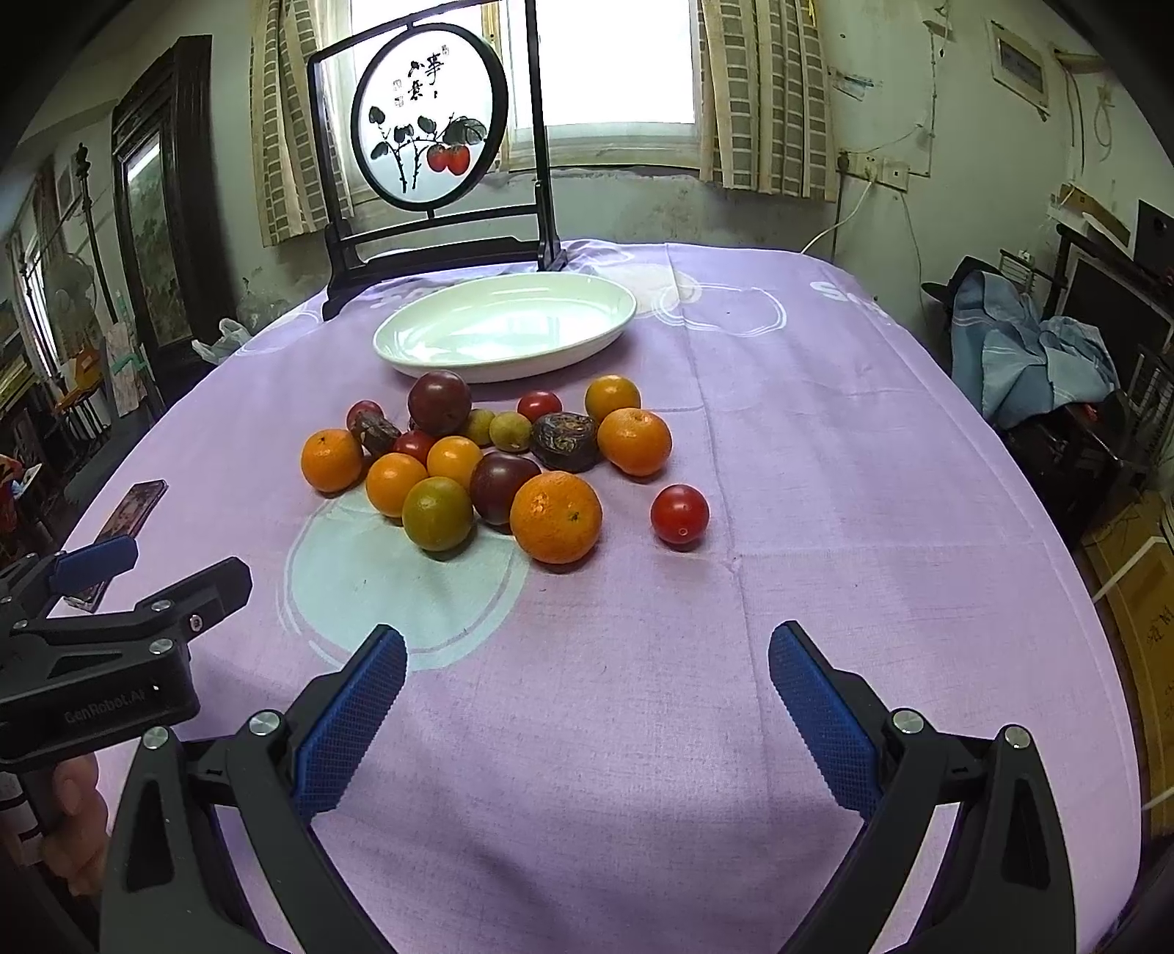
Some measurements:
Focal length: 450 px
Prompt: Quick one: depth of the large tangerine at (556, 516)?
Response: roughly 20.7 cm

Prompt: Any idea how wide the large tangerine at (556, 516) is?
Response: roughly 4.5 cm

